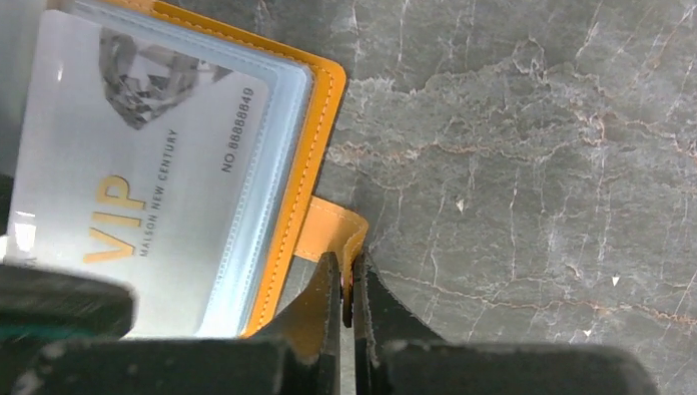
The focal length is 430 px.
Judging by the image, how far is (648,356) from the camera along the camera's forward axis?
0.578 feet

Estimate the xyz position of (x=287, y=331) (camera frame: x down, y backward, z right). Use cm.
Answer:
(2.6, -8.2, -1.2)

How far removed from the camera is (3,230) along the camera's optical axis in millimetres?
112

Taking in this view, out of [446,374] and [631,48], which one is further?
[631,48]

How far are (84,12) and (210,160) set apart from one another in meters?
0.047

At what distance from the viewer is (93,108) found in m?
0.112

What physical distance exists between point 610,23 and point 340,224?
111mm

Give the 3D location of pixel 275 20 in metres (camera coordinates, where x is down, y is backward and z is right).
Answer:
(-0.054, -0.133, -0.022)

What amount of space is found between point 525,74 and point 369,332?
0.107 metres

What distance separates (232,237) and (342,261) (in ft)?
0.127

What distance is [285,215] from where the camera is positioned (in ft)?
0.462

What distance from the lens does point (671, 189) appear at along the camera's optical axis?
0.159 metres

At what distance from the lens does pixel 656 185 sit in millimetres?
158

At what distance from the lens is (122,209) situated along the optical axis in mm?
121

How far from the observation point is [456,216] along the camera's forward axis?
0.154 meters

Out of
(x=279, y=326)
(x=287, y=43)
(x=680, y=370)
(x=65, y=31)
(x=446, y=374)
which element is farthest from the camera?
(x=680, y=370)

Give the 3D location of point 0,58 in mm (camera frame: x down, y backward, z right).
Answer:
(-35, -111, -88)

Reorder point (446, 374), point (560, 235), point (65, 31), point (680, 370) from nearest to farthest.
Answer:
point (446, 374), point (65, 31), point (560, 235), point (680, 370)

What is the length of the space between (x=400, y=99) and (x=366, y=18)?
0.088ft

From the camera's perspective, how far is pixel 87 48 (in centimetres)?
10.8

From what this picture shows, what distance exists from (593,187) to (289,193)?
109 mm

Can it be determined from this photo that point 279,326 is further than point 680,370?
No

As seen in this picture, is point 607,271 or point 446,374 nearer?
point 446,374
